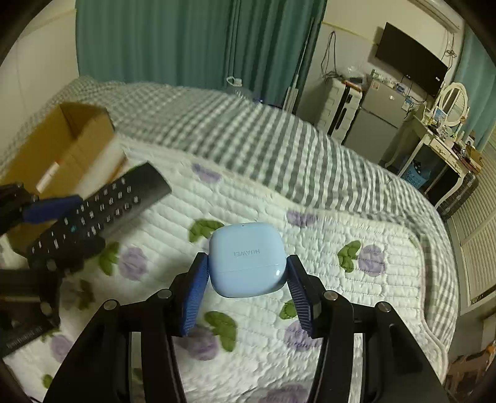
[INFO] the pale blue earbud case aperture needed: 4.5cm
